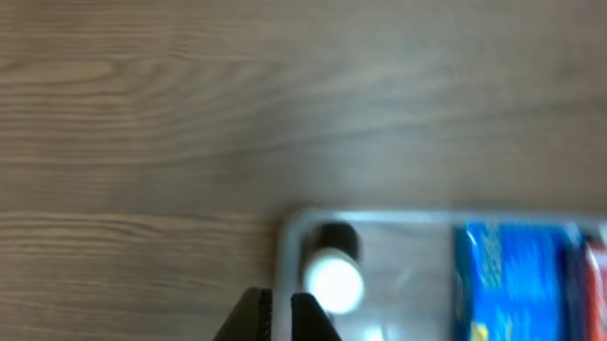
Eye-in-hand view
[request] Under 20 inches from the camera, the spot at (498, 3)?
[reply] Yep.
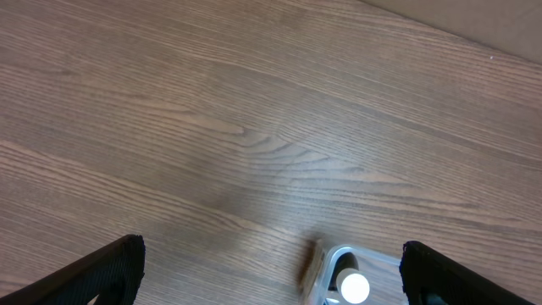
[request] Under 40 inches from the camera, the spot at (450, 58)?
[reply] Yep.
